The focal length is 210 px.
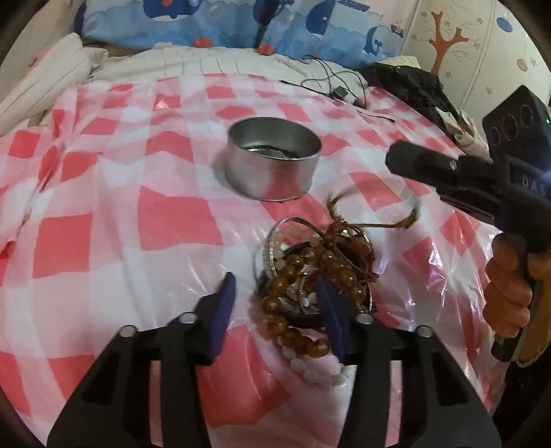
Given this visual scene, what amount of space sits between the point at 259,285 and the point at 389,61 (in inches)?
46.79

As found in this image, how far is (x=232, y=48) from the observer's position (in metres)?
0.675

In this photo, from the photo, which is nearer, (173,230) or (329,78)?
(173,230)

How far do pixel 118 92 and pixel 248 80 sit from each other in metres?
0.298

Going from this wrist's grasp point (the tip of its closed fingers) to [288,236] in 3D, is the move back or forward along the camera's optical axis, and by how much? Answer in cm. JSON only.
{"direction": "forward", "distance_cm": 4.8}

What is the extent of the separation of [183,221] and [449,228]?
32.8cm

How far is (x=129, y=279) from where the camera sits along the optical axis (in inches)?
3.71

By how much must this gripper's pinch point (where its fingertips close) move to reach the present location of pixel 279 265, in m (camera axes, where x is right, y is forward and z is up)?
(0.003, 0.010, 0.008)

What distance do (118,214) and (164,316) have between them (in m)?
0.076

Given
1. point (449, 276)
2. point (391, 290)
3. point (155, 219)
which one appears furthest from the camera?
point (449, 276)

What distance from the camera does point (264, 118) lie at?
0.233 m

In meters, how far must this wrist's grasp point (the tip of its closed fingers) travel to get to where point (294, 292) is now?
0.016

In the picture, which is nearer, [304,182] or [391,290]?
[391,290]

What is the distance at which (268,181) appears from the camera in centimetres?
19.1

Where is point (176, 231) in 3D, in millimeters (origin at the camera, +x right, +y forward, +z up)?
(-66, 132, -4)

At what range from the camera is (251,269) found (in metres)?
0.138

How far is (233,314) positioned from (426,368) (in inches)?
4.00

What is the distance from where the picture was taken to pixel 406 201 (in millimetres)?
233

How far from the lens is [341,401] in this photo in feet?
0.301

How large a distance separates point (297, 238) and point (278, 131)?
5.62 inches

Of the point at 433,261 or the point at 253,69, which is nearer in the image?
the point at 433,261

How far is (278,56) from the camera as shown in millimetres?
660

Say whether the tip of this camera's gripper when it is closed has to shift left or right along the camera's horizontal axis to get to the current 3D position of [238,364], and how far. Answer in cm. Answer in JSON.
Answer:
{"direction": "left", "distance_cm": 1.9}

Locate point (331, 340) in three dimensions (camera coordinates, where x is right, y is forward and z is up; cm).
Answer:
(2.4, 7.8, -4.9)

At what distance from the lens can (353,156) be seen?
0.885ft

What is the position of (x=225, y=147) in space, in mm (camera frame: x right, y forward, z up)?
(-60, 244, 95)

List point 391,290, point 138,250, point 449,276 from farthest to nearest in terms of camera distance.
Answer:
point 449,276, point 391,290, point 138,250
